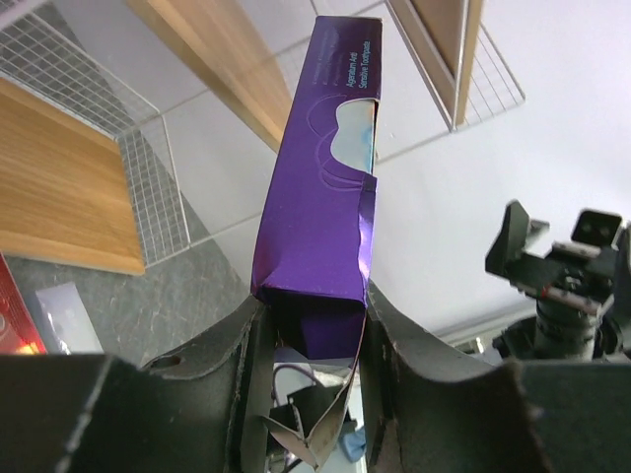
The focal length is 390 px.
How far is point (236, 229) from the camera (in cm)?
71.5
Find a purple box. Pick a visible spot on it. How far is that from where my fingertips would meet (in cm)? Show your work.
Where the fingertips would meet: pixel (316, 286), depth ≈ 14.9 cm
Purple box: pixel (314, 241), depth ≈ 12.4 cm
Ahead = object depth - fingertip depth = 12.4 - 14.9 = -2.5 cm
Right of the fingertips ≈ -0.1 cm
Down from the fingertips ≈ -1.7 cm
Distance = √(ahead² + right² + down²) = √((-2.5)² + (-0.1)² + (-1.7)²) = 3.0 cm
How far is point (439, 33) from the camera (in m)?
0.324
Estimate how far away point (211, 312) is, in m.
0.606
